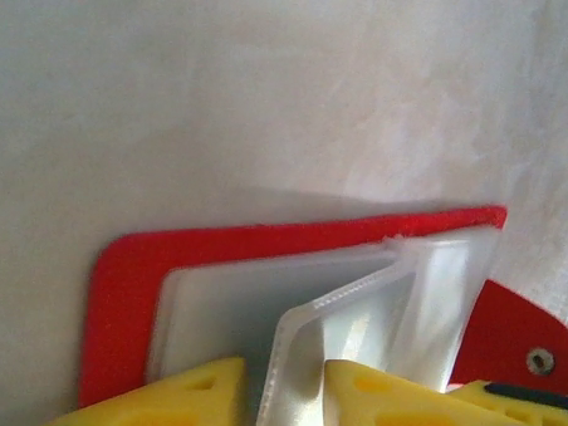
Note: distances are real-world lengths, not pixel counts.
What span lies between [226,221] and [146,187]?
0.060 ft

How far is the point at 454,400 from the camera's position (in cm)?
7.3

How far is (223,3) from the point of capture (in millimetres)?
72

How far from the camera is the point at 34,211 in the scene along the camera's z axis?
2.48 inches

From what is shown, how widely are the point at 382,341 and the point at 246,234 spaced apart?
6.2 centimetres

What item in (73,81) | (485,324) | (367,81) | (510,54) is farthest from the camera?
(485,324)

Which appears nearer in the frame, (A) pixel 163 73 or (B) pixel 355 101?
(A) pixel 163 73

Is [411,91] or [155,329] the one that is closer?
[155,329]

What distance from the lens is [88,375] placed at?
0.077 m

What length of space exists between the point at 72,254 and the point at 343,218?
62 mm

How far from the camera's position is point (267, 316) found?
0.099m

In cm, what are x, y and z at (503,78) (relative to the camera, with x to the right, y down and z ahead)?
(6.7, -4.1, 14.9)

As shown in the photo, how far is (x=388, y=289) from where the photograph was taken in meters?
0.126

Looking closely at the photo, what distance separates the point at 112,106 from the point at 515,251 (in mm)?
202

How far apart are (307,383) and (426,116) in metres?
0.070

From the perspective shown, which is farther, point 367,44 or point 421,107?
point 421,107

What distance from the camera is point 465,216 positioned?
0.160 meters

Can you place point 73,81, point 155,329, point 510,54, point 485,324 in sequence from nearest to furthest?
point 73,81 → point 155,329 → point 510,54 → point 485,324

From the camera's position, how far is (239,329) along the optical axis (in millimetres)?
94

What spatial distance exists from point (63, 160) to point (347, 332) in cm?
7.4

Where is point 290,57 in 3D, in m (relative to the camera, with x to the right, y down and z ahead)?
(0.001, -0.027, 0.085)

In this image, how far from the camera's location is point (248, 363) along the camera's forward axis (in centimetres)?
9.9

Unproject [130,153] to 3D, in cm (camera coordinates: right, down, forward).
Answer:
(-2.2, -0.8, 7.0)
